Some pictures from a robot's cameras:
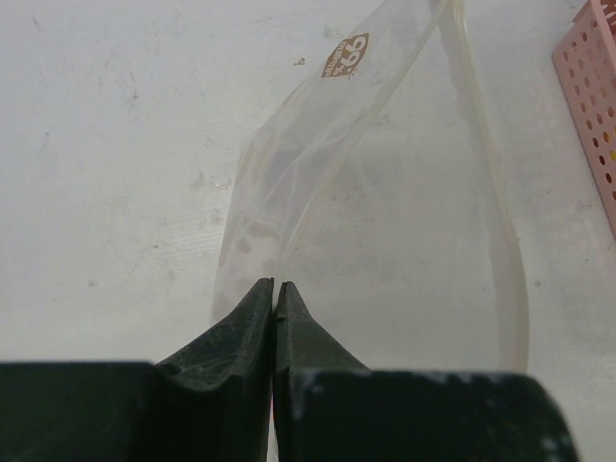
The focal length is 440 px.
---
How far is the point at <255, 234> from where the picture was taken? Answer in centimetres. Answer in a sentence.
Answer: The point at <255, 234> lies at roughly 39.2 cm from the camera.
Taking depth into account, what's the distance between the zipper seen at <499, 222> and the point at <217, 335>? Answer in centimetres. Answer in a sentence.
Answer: Going straight from the zipper seen at <499, 222> to the point at <217, 335> covers 33.9 cm.
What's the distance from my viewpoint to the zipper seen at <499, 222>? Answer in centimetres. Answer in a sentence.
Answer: From the lens, the zipper seen at <499, 222> is about 37.7 cm away.
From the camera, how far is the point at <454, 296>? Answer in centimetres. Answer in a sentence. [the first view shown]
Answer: The depth of the point at <454, 296> is 37.5 cm.
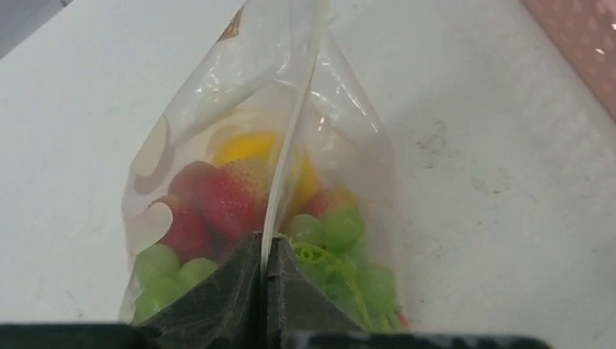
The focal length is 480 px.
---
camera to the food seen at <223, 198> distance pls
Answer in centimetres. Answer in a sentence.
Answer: The distance between the lens and the food seen at <223, 198> is 18.3 cm.
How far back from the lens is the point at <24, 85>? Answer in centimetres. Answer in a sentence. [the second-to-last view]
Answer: The depth of the point at <24, 85> is 42.8 cm.
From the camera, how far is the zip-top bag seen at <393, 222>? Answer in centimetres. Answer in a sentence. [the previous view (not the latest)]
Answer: The zip-top bag seen at <393, 222> appears at a camera distance of 38.5 cm.
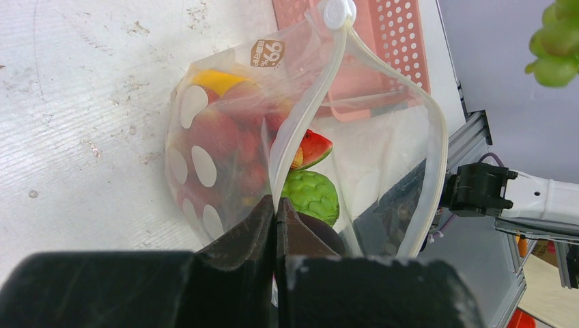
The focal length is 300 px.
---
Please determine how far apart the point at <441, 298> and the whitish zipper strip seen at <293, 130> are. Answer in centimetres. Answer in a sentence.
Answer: The direct distance between the point at <441, 298> and the whitish zipper strip seen at <293, 130> works out to 10.9 cm.
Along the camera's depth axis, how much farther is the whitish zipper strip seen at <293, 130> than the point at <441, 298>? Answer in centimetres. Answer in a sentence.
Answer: Relative to the point at <441, 298>, the whitish zipper strip seen at <293, 130> is further back by 10.4 cm.
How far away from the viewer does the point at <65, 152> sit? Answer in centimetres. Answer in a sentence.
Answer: The point at <65, 152> appears at a camera distance of 27.2 cm.
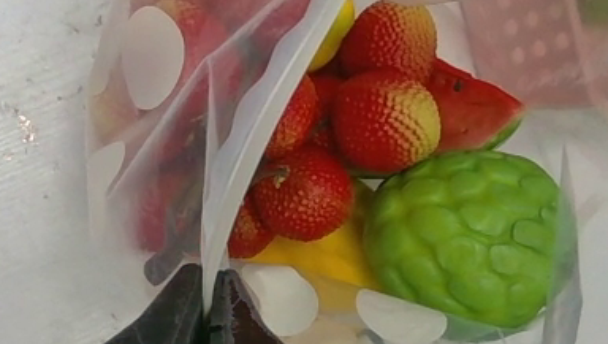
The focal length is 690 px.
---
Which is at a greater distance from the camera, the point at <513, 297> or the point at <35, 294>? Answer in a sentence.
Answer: Of the point at <513, 297> and the point at <35, 294>, the one with the larger depth is the point at <35, 294>.
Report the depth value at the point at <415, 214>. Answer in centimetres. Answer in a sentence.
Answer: The point at <415, 214> lies at roughly 26.1 cm from the camera.
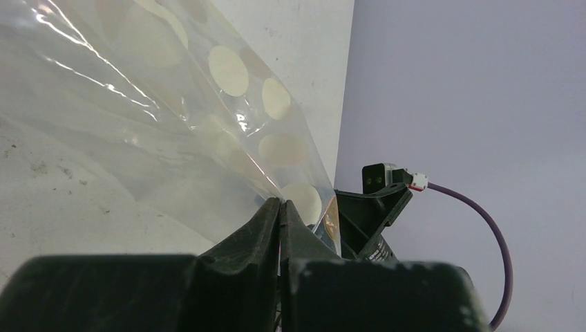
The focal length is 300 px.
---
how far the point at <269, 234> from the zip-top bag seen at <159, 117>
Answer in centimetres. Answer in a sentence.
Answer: Measured in 3D, the distance from the point at <269, 234> to the zip-top bag seen at <159, 117> is 20.5 cm.
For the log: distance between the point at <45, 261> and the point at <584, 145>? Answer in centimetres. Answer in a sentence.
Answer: Measured point to point, the point at <45, 261> and the point at <584, 145> are 79.5 cm apart.
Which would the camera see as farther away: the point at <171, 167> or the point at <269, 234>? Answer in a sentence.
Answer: Of the pair the point at <171, 167> and the point at <269, 234>, the one farther out is the point at <171, 167>.
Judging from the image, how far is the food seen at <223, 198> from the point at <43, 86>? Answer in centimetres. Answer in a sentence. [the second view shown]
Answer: The direct distance between the food seen at <223, 198> and the point at <43, 86> works out to 36.0 cm.
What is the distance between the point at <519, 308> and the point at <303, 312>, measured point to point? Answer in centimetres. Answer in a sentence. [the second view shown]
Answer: The Euclidean distance from the point at <519, 308> to the point at <303, 312> measures 25.9 cm.
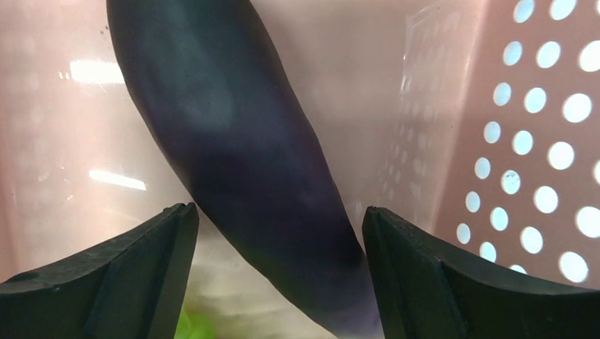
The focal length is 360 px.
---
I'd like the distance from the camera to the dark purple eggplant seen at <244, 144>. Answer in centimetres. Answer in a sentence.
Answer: Looking through the camera, the dark purple eggplant seen at <244, 144> is about 10.8 cm away.
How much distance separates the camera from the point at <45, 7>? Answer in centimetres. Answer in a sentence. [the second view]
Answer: Seen from the camera, the point at <45, 7> lies at a depth of 49.3 cm.
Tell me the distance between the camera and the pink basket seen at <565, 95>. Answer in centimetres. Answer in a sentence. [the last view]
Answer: The distance between the lens and the pink basket seen at <565, 95> is 11.2 cm.
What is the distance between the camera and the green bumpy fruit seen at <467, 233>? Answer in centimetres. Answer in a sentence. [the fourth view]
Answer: The scene depth at the green bumpy fruit seen at <467, 233> is 25.3 cm.
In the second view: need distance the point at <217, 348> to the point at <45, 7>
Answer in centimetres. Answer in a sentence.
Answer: The 3D distance between the point at <217, 348> and the point at <45, 7> comes to 54.6 cm.
